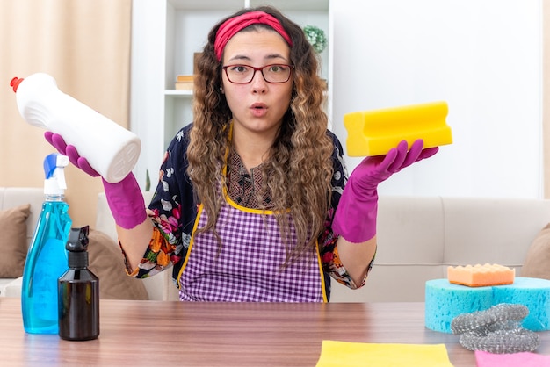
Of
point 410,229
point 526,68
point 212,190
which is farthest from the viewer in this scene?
point 526,68

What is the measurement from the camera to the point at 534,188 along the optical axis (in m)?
3.14

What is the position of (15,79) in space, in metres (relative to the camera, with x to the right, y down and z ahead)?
(-0.40, -0.16, 1.04)

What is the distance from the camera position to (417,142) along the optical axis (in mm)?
1119

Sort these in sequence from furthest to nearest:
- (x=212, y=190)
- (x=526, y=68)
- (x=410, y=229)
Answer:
(x=526, y=68), (x=410, y=229), (x=212, y=190)

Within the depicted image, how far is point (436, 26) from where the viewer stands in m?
3.20

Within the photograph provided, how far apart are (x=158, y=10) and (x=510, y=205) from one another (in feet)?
6.27

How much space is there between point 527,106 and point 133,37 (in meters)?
1.94

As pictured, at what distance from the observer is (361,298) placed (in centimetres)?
246

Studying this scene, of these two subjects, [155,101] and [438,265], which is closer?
[438,265]

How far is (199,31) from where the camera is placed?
3357mm

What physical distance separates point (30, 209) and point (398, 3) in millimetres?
1973

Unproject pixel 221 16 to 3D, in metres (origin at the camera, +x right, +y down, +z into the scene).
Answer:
(-0.26, -0.83, 3.33)

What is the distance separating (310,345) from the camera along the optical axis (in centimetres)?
93

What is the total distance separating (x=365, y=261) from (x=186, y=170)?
1.45 ft

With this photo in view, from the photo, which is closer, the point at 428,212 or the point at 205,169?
the point at 205,169

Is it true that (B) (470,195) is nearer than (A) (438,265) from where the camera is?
No

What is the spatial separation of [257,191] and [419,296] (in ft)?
3.94

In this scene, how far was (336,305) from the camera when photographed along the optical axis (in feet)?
4.05

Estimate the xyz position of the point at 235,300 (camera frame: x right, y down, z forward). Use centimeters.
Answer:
(-9, 25, 146)

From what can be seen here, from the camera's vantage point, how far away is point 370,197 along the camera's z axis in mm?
1286

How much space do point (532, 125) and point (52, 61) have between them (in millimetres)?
2314

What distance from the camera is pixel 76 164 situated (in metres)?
1.07
